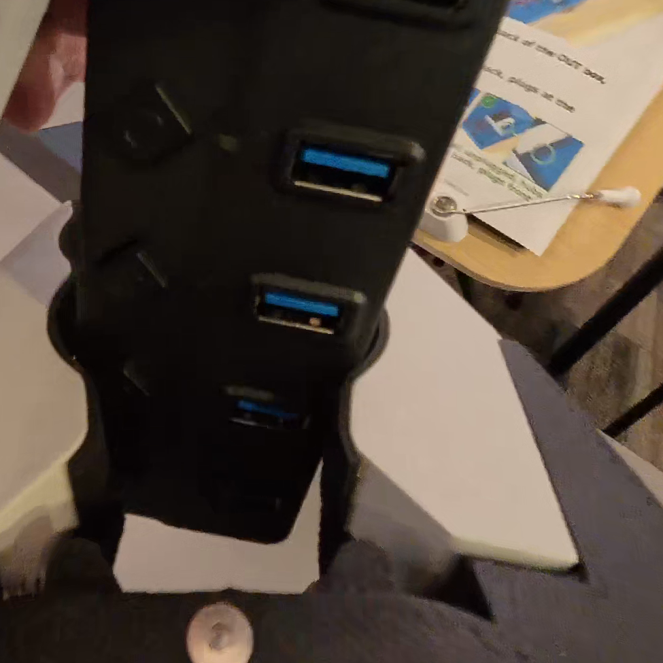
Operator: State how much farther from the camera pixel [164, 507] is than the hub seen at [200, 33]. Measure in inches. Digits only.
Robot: 1.9
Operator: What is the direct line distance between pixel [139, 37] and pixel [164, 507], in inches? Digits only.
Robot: 3.2
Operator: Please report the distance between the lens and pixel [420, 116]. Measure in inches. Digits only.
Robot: 2.5
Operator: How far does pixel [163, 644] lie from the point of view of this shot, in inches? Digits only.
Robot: 2.0
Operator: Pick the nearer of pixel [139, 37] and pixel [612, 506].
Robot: pixel [139, 37]
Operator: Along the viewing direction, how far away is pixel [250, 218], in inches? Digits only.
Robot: 2.7
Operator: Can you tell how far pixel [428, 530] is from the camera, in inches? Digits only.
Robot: 2.8
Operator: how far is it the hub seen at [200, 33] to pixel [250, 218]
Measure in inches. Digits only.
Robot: 0.9
